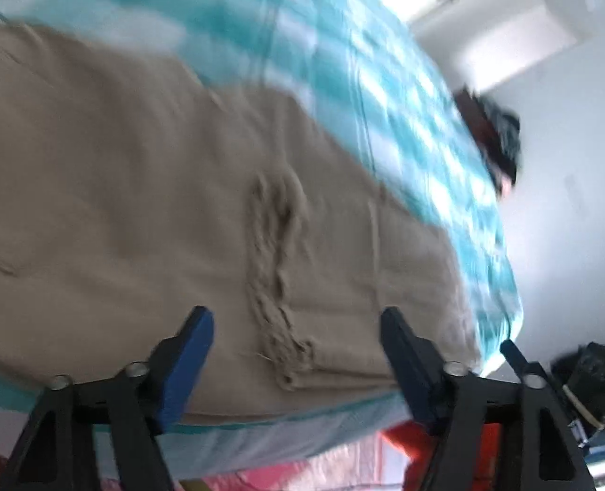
[INFO] the surface at (x=542, y=281) observed depth (centimetres): 146
[INFO] nearer to lens (the surface at (x=465, y=38) / the surface at (x=255, y=73)): surface at (x=255, y=73)
[INFO] the surface at (x=359, y=257) depth (from camera) (centimetres): 26
[INFO] nearer item, the surface at (x=324, y=417) vs the surface at (x=201, y=320): surface at (x=201, y=320)
[INFO] camera-to-surface at (x=474, y=66) distance (centimetres): 236
[INFO] the surface at (x=255, y=73) / the surface at (x=324, y=417) distance (centimetres): 32
